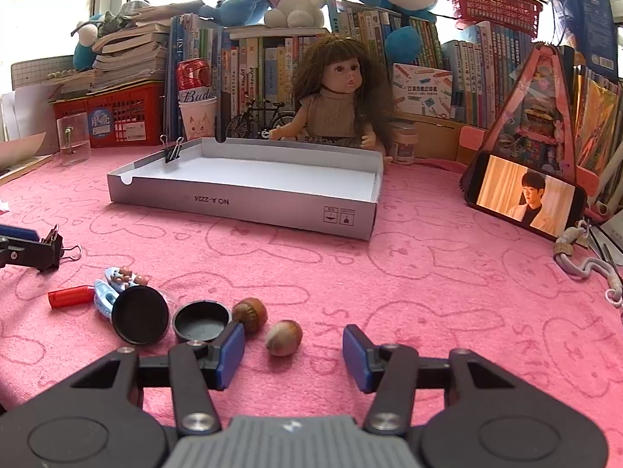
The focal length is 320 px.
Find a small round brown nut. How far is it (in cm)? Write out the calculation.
Position in the image: (250, 311)
Edges: (238, 302), (263, 326)
Apparent span = sqrt((263 - 238)^2 + (326 - 302)^2) = 35 px
Physical span ≈ 1.8 cm
Depth = focal length * physical span / apparent span = 320 * 1.8 / 35 = 16.5 cm
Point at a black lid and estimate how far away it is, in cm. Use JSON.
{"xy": [140, 309], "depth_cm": 16.5}
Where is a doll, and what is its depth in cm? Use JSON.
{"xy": [341, 91], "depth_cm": 48.0}
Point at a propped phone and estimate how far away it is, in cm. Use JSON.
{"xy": [533, 200], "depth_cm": 32.0}
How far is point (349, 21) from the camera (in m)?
0.534
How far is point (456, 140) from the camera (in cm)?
53.3
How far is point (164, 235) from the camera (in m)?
0.273
